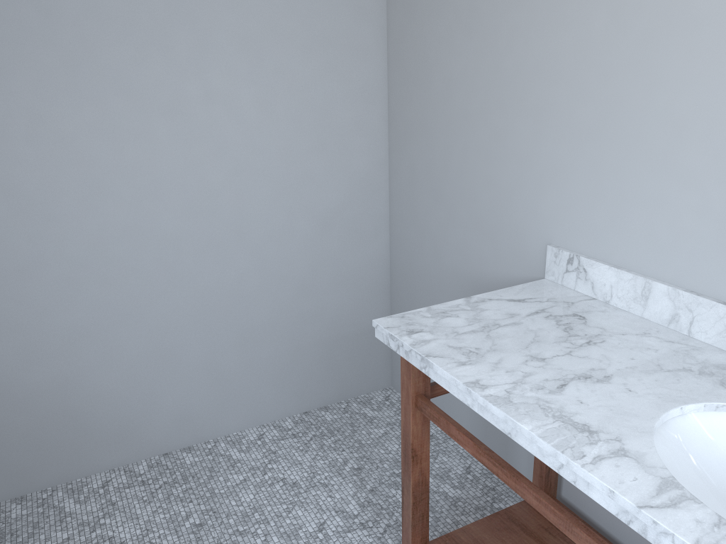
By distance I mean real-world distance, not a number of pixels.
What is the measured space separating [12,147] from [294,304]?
3.97 ft

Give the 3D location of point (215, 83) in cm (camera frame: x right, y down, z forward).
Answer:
(-54, -69, 231)

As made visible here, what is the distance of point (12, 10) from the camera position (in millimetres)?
1956

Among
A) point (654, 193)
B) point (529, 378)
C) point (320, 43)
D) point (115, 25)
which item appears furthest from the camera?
point (320, 43)

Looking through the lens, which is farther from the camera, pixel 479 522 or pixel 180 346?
pixel 180 346

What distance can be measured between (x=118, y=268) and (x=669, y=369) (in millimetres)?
1852

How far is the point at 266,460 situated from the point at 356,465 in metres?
0.37

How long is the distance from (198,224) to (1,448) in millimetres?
1090

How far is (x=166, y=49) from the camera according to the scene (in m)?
2.20

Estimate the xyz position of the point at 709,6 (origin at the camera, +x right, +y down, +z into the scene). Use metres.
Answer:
(0.76, -0.58, 1.39)

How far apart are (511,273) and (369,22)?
1.18 meters

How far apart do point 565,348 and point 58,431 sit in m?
1.91

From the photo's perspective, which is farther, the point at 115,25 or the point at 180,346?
the point at 180,346

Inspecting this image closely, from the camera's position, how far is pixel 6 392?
7.42 ft

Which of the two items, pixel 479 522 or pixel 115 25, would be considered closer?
pixel 479 522

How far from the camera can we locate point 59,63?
2054 millimetres

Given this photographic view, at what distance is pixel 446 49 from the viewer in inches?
88.2

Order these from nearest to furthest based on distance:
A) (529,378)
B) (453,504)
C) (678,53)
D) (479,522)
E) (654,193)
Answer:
1. (529,378)
2. (678,53)
3. (654,193)
4. (479,522)
5. (453,504)

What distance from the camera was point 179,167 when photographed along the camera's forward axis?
2.33m

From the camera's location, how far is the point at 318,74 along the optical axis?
97.7 inches

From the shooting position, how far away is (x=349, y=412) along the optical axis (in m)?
2.89

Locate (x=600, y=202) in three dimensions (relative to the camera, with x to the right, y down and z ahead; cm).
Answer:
(66, -19, 175)

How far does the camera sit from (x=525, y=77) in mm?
1920
